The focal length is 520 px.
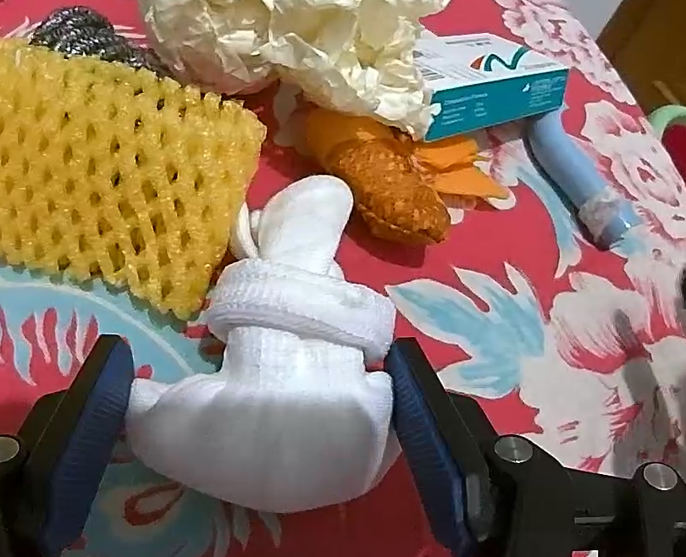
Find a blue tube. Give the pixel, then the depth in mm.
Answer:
(580, 183), 198 mm

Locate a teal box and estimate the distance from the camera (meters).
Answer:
(495, 90), 0.175 meters

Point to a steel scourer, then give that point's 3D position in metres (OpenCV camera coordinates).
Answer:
(89, 39), at (-0.070, -0.066, 0.122)

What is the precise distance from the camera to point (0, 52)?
0.326ft

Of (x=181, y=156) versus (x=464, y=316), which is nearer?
(x=181, y=156)

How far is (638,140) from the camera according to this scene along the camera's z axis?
0.26 metres

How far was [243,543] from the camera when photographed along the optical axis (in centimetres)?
11.6

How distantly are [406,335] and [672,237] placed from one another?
0.17 metres

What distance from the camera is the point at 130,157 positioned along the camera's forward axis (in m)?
0.11

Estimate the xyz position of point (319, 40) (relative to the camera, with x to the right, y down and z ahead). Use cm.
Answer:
(-0.5, -6.3, 12.8)

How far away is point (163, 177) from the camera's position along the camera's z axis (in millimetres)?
112

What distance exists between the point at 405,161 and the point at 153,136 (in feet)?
0.25

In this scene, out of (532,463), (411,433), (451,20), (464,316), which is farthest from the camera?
(451,20)

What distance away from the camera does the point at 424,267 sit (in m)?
0.17

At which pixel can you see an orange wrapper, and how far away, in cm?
(385, 174), 14.7 cm

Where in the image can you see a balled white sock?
(275, 394)

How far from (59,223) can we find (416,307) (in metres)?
0.11

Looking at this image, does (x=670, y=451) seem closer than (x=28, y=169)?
No

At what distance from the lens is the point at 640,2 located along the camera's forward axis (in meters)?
0.95

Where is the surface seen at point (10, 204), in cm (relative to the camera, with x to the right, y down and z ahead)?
(-8.3, -1.7, 11.2)

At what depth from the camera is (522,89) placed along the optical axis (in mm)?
184

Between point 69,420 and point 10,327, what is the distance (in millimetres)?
58

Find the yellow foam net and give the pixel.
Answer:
(97, 174)
